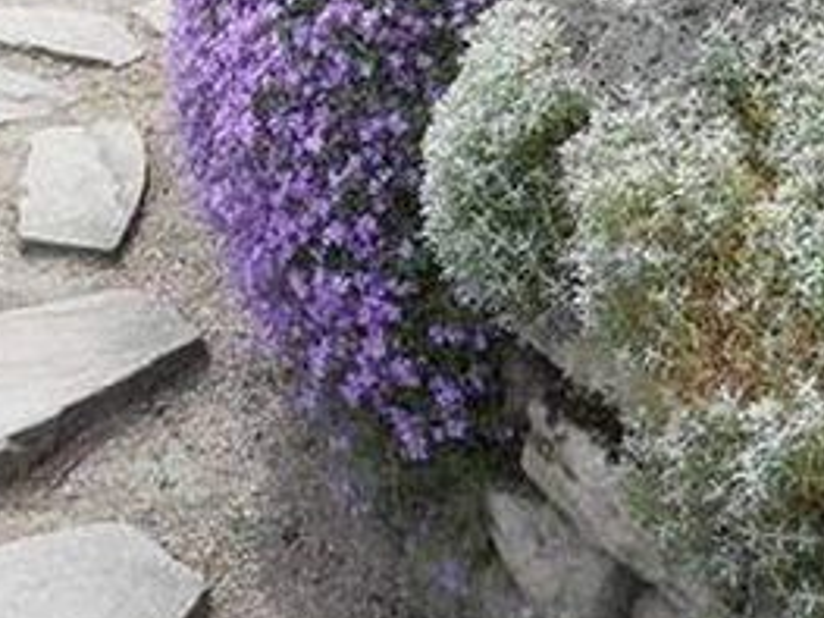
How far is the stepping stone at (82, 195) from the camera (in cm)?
321.1
